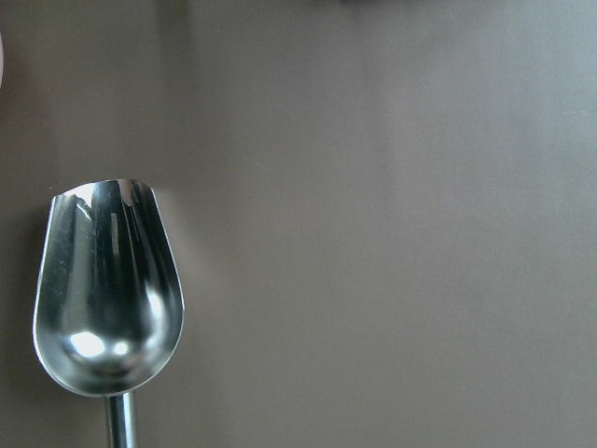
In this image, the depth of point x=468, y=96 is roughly 14 inches.
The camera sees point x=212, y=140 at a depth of 13 inches.
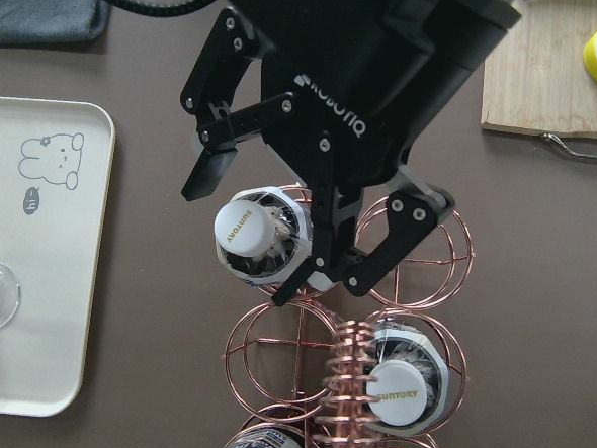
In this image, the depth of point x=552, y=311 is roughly 18 inches.
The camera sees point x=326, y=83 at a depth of 6 inches.
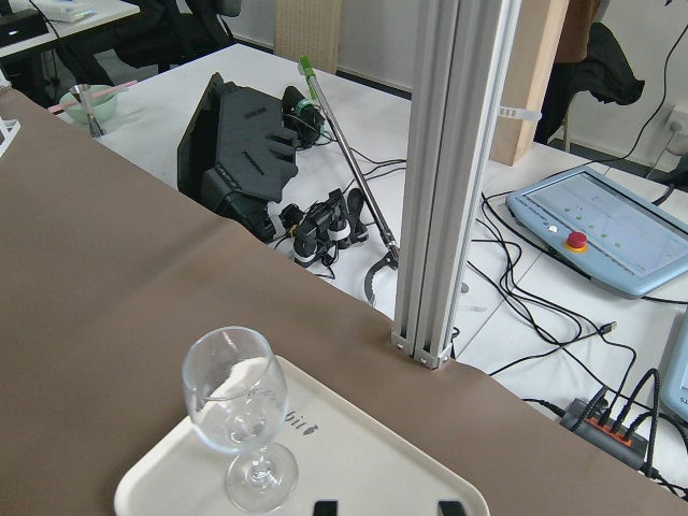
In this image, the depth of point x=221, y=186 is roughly 32 inches.
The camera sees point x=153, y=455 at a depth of 20 inches.
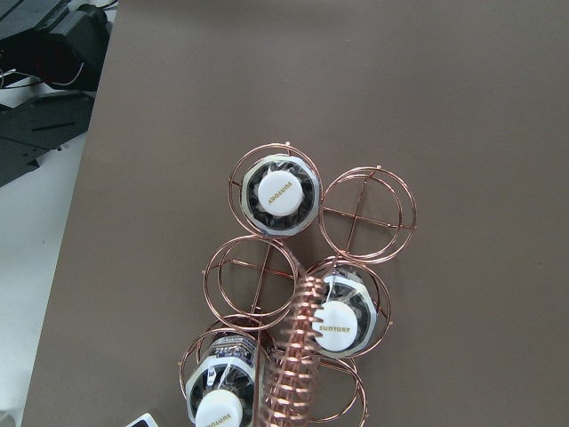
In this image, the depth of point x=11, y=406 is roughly 24 inches.
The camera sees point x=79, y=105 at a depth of 20 inches.
